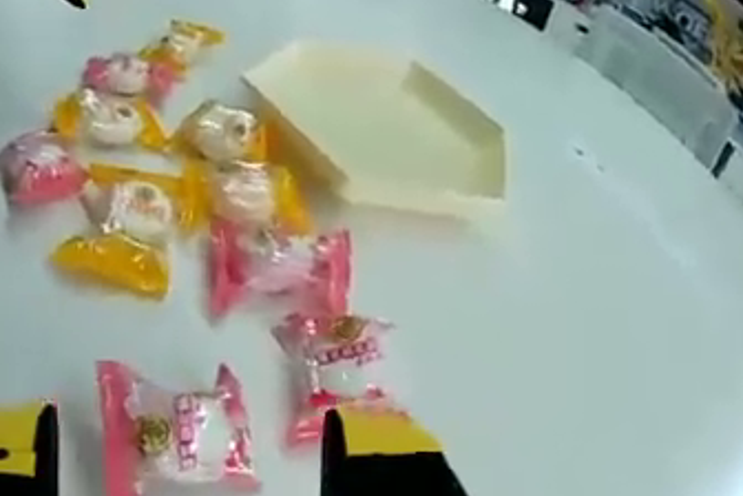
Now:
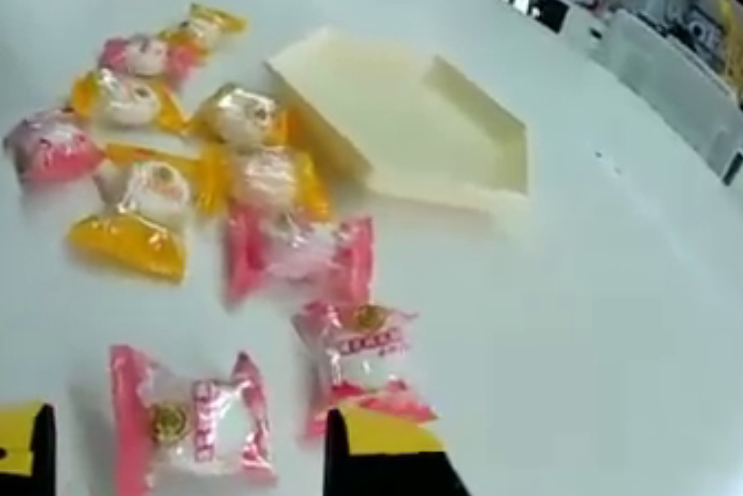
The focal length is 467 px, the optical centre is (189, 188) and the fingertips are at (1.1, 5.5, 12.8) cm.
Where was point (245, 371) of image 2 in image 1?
[226, 383]
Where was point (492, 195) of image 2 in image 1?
[468, 201]
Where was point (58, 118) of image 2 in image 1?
[43, 139]
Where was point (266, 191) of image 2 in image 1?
[245, 207]
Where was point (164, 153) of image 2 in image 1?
[147, 172]
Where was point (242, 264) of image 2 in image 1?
[223, 279]
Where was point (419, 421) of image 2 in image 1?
[408, 424]
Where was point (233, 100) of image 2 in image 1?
[213, 117]
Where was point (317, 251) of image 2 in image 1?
[295, 265]
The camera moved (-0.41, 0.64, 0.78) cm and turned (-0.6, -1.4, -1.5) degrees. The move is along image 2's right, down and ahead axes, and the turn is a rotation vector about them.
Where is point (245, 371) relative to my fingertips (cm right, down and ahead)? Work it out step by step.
Same point in image 1: (226, 383)
Lens distortion: too large to triangulate
Estimated depth ≈ 14.7 cm
Right of the camera ≈ 1.9 cm
Down from the camera ≈ 6.1 cm
Offset = (right, down, depth) - fingertips = (1.9, 6.1, 14.7) - (1.1, 5.5, 12.8) = (0.8, 0.6, 1.9) cm
Is that point where the fingertips would close? no
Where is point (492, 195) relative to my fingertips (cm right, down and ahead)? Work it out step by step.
Same point in image 1: (468, 201)
Lens distortion: too large to triangulate
Estimated depth ≈ 23.1 cm
Right of the camera ≈ 17.6 cm
Down from the camera ≈ 0.4 cm
Offset = (right, down, depth) - fingertips = (17.6, 0.4, 23.1) - (1.1, 5.5, 12.8) = (16.5, -5.1, 10.3) cm
Is that point where the fingertips would close? no
